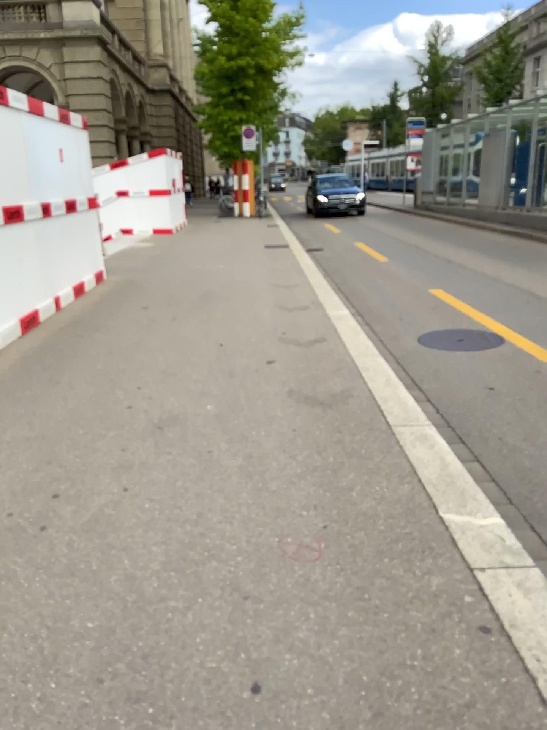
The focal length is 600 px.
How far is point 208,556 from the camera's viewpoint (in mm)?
2258

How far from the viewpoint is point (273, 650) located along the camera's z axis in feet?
5.94

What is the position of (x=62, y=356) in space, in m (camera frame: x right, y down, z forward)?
(-1.69, -0.05, 4.79)

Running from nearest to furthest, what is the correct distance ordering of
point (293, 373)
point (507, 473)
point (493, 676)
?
point (493, 676), point (507, 473), point (293, 373)

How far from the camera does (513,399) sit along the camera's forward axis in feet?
13.1

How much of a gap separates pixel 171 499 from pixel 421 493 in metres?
1.12

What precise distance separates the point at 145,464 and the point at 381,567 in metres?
1.30

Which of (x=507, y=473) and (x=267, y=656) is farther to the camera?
(x=507, y=473)

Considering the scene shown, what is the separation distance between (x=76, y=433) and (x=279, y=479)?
4.02 feet

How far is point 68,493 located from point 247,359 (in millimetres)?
2161

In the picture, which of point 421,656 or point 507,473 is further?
point 507,473

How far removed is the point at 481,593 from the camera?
2.07 meters

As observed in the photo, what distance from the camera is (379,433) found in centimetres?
338

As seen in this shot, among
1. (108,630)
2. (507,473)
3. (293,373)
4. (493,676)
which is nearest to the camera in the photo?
(493,676)

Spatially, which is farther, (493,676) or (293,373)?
(293,373)

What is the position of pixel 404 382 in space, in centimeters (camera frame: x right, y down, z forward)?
(92, 14, 425)

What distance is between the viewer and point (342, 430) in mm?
3398

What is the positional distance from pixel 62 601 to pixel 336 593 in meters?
0.92

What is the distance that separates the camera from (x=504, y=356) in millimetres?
4840

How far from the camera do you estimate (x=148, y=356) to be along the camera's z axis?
472 cm

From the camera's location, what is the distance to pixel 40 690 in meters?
1.67

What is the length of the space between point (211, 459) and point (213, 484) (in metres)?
0.26

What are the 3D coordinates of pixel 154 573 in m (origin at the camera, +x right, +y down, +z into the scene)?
(-0.43, 0.75, 2.16)
